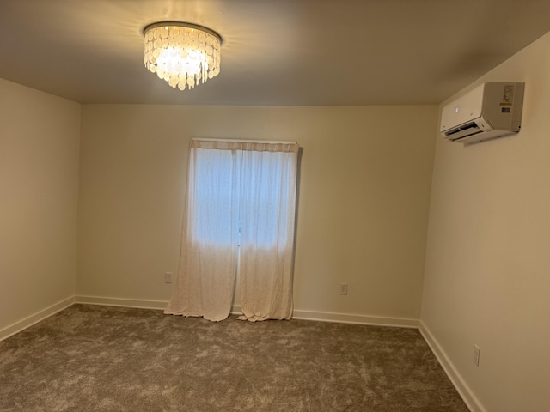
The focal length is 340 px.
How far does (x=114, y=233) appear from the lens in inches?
151

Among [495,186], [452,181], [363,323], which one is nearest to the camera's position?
[495,186]

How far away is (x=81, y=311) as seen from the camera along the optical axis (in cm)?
367

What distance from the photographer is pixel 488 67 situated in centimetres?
219

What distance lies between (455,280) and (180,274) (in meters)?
2.67

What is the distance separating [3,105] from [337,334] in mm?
3644

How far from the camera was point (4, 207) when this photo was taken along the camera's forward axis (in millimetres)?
2930

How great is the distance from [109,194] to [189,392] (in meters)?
2.42

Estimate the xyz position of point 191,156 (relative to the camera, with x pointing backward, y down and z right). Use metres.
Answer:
(-3.55, -0.52, -0.89)

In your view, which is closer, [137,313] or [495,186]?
[495,186]

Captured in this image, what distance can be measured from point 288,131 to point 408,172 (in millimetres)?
1310

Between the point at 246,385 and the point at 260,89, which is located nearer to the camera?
the point at 246,385

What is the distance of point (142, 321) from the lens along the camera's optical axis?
11.4 feet

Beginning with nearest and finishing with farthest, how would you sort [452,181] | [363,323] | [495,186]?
[495,186] < [452,181] < [363,323]

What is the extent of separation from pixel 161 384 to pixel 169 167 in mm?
2186

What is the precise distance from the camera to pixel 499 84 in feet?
6.15

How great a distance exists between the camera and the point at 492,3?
4.57ft

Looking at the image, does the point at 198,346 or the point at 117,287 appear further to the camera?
the point at 117,287

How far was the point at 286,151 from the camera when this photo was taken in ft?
11.3

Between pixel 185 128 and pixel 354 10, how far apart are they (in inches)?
101

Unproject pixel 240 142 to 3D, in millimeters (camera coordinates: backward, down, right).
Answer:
(-3502, -667, -363)

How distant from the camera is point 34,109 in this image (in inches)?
125

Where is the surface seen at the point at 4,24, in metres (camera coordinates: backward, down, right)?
(-1.78, -0.96, -1.43)
